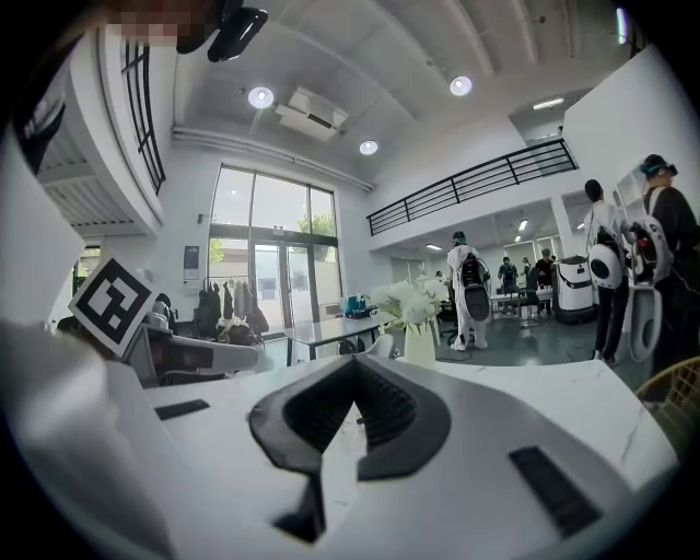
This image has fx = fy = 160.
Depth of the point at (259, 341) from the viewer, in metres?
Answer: About 3.146 m from the camera.
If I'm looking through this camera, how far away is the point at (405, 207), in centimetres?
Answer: Depth: 456.8 cm.
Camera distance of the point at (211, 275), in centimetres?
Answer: 284.8 cm.
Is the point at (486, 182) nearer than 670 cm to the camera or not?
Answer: Yes
